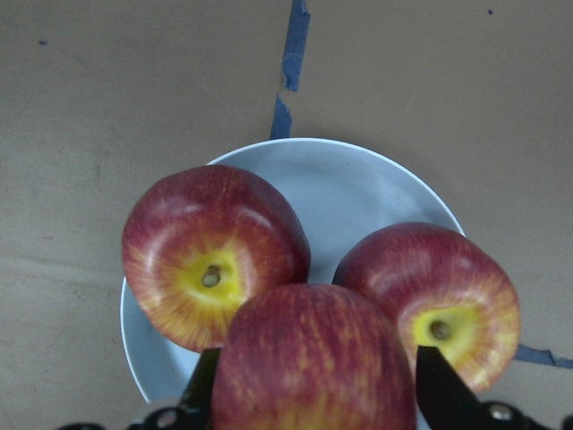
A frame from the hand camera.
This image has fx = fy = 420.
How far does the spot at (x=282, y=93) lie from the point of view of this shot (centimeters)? Relative to the camera, the spot at (x=282, y=93) sits at a depth of 21.4 cm.
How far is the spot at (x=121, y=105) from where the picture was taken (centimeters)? The range from the camera to the spot at (x=121, y=105) is 21.6 cm.
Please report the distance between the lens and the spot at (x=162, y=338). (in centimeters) From where the picture was taken, the spot at (x=162, y=338) is about 22.3 cm away.
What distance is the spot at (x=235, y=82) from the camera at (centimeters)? The z-distance from the camera to the spot at (x=235, y=82) is 21.3 cm.
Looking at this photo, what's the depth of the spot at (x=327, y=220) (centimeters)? The spot at (x=327, y=220) is at a depth of 22.0 cm.
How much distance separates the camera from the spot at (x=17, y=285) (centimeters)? The spot at (x=17, y=285) is at a depth of 23.0 cm.
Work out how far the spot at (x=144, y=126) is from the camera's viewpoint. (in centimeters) The camera sees the spot at (x=144, y=126) at a depth of 21.7 cm.
